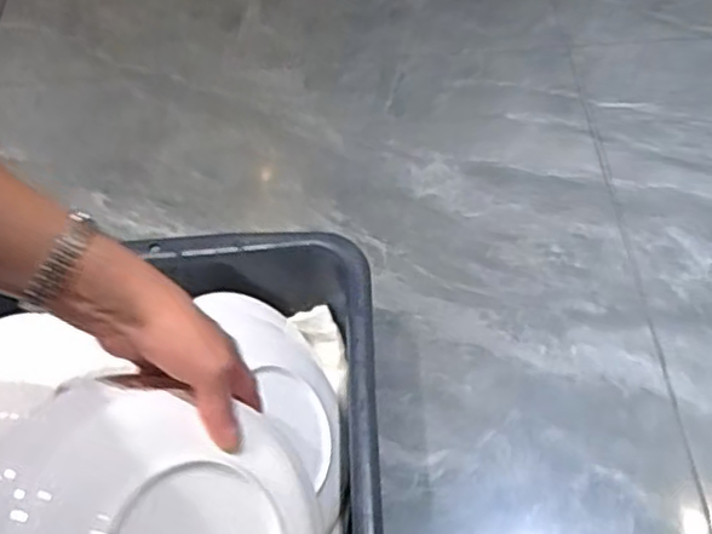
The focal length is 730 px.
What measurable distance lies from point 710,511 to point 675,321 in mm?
203

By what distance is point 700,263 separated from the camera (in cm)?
78.7

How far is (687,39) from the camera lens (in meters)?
1.00

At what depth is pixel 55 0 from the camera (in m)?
1.17

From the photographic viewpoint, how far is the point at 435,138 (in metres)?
0.93

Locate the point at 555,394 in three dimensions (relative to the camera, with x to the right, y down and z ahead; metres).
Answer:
(0.204, 0.130, 0.719)

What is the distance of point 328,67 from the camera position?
1.06 metres

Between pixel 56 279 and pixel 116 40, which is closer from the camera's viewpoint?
pixel 56 279

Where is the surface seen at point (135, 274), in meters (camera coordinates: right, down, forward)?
(-0.120, 0.005, 0.419)

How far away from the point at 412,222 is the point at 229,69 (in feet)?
1.24

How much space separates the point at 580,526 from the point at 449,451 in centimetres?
13.9

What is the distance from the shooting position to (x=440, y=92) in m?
0.98

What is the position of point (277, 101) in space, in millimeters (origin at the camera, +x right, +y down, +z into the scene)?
(-99, -220, 998)

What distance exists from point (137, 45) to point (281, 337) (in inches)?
24.32

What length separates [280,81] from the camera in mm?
1016

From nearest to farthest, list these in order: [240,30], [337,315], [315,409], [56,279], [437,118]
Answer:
[56,279] → [315,409] → [337,315] → [437,118] → [240,30]

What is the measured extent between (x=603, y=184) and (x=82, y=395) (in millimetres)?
637

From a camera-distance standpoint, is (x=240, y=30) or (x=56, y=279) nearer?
(x=56, y=279)

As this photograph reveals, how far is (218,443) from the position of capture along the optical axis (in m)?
0.45

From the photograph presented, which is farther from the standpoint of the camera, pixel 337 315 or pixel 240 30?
pixel 240 30

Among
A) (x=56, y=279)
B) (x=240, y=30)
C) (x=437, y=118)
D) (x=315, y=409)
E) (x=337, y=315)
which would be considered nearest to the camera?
(x=56, y=279)

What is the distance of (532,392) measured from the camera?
0.72m

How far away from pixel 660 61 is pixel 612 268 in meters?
0.37
